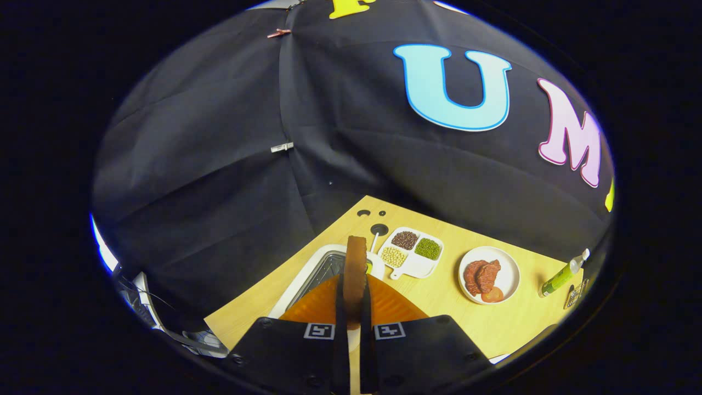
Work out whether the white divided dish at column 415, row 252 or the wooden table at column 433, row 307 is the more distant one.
The white divided dish is more distant.
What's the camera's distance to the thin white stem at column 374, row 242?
Somewhere near 48.7 centimetres.
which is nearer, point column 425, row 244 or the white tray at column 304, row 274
The white tray at column 304, row 274 is nearer the lens.
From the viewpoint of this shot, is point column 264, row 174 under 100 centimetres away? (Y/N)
Y
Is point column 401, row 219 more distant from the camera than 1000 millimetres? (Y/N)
N
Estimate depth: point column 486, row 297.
Somewhere near 29.0 centimetres.
